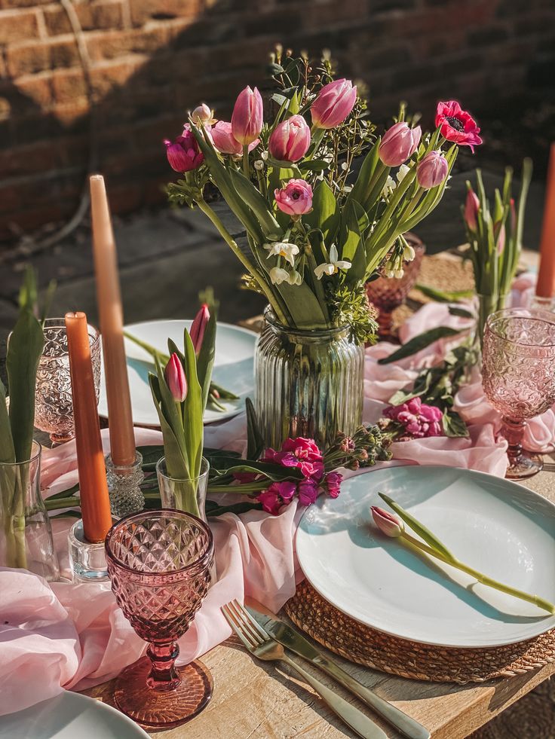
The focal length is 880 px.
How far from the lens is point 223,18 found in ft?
11.8

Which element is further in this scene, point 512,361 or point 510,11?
point 510,11

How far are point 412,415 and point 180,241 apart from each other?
250 centimetres

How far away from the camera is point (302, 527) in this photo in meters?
0.98

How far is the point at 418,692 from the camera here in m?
0.82

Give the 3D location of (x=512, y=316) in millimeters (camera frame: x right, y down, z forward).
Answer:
(323, -74, 1206)

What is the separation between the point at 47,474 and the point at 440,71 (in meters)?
3.97

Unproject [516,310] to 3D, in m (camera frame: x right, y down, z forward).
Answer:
(0.33, -0.08, 1.22)

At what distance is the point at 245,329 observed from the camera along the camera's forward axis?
1.45 meters

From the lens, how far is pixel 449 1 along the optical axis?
14.2ft

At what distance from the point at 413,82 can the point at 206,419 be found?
3.62 meters

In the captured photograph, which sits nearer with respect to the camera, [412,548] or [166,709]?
[166,709]

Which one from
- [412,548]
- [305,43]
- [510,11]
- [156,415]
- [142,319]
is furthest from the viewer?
[510,11]

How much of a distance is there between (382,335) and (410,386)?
0.72ft

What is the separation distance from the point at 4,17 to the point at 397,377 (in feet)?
7.85

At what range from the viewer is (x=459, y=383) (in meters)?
1.28

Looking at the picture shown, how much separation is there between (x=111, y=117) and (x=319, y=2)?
110 centimetres

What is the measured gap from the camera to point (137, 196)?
3.75 metres

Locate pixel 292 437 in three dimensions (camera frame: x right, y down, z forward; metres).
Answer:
(0.02, 0.08, 1.06)

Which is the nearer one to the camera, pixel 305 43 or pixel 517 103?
pixel 305 43

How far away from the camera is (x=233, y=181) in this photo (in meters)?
0.88

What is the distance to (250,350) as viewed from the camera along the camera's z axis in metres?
1.40

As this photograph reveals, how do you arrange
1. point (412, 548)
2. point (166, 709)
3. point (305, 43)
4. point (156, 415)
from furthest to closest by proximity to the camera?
1. point (305, 43)
2. point (156, 415)
3. point (412, 548)
4. point (166, 709)
